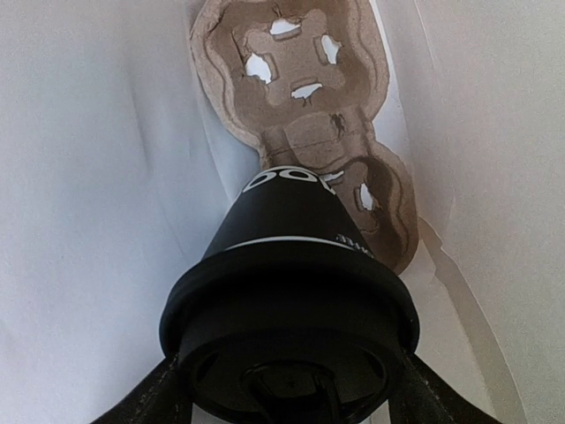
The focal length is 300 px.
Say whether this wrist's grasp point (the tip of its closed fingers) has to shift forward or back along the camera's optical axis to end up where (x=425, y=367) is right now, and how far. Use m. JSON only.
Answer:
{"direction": "back", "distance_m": 0.019}

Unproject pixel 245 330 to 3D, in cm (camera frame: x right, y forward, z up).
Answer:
(-1.0, 6.6, -2.8)

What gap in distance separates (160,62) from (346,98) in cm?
12.7

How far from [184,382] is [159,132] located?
0.530 feet

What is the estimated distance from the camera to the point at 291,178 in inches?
5.67

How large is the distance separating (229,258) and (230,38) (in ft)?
0.486

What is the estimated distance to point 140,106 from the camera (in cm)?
17.7

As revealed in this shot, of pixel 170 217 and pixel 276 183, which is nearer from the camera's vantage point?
pixel 276 183

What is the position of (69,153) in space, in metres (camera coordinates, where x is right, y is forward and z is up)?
(-0.147, 0.163, 0.038)

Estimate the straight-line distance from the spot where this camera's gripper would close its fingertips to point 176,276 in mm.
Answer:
147

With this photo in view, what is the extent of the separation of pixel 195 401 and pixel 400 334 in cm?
7.1

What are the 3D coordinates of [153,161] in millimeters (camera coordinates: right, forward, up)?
(-91, 189, 33)

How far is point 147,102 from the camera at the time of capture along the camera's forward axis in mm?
179

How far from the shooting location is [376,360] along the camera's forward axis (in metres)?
0.073

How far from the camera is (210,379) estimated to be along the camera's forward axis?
0.079 metres

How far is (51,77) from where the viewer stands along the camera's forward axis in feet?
0.475

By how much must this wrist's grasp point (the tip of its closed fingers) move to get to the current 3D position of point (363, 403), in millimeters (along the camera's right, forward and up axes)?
(24, -8, -11)

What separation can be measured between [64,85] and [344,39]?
0.612 feet

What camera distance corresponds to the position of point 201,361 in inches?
2.86

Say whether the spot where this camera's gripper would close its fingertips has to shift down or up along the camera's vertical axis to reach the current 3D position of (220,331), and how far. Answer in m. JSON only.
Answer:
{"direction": "up", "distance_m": 0.025}

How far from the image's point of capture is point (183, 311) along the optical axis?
0.080 meters

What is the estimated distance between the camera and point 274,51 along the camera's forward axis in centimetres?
16.8

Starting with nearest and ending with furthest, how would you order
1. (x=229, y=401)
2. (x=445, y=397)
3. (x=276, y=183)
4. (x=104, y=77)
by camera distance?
(x=445, y=397)
(x=229, y=401)
(x=276, y=183)
(x=104, y=77)

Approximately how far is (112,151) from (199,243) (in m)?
0.091

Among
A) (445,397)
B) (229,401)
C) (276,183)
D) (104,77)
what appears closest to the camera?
(445,397)

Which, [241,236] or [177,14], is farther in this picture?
[177,14]

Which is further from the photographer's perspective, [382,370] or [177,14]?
[177,14]
